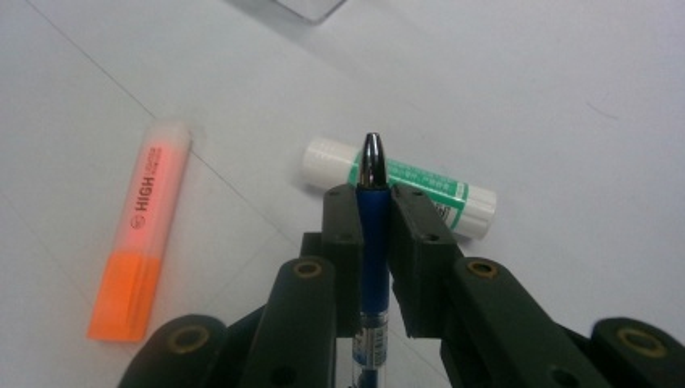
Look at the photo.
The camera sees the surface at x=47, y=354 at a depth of 17.1 cm.
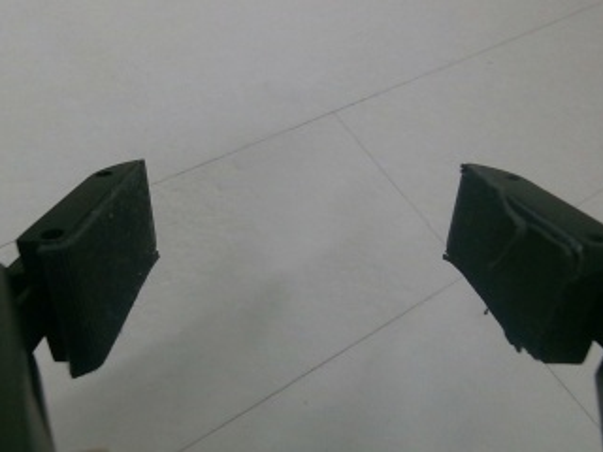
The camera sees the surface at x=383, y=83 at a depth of 25.7 cm.
